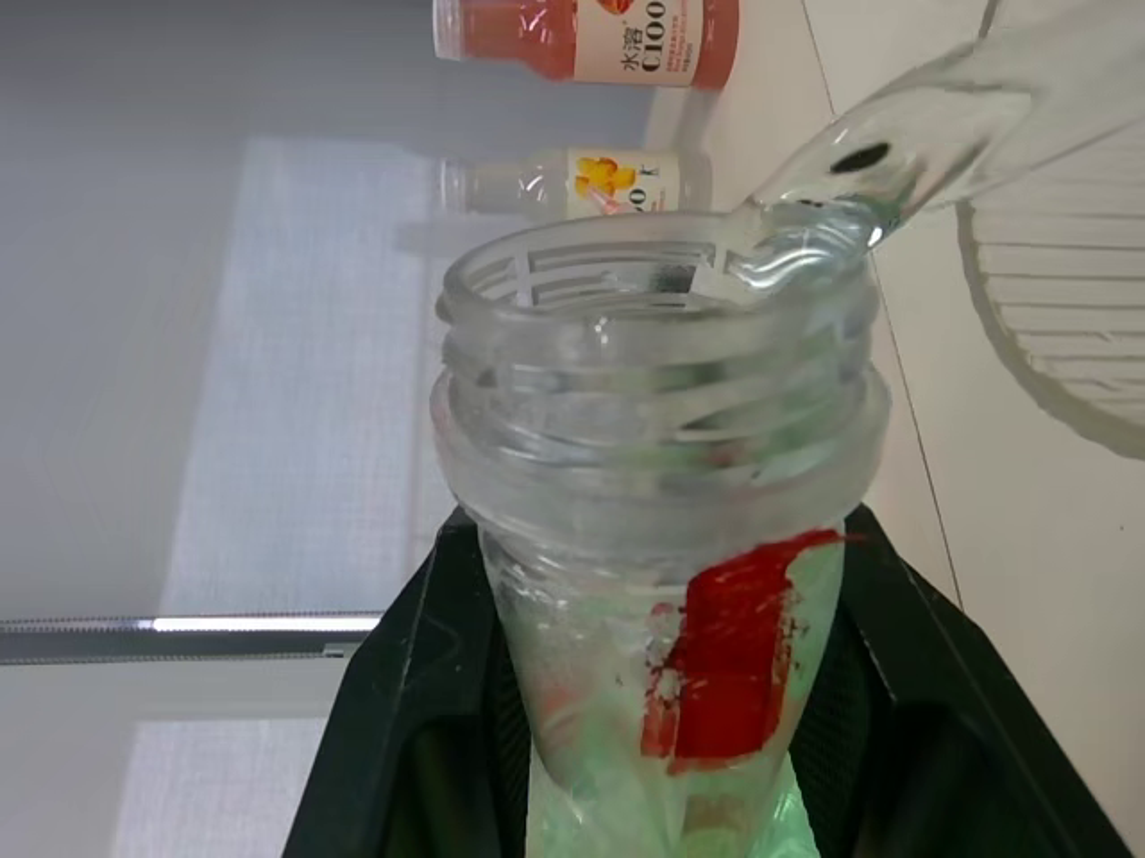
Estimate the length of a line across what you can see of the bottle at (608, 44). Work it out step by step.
Physical size: about 20.1 cm
Endpoints: (435, 44), (736, 44)
Size in pixels = 736 - 435 = 301 px
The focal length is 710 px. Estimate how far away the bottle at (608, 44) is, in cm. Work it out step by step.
Depth = focal length * physical size / size in pixels = 710 * 20.1 / 301 = 47.4 cm
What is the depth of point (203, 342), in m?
0.71
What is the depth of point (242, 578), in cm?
67.3
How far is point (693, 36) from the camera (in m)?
0.45
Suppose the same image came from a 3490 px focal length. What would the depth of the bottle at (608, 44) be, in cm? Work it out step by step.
Depth = focal length * physical size / size in pixels = 3490 * 20.1 / 301 = 233.1 cm
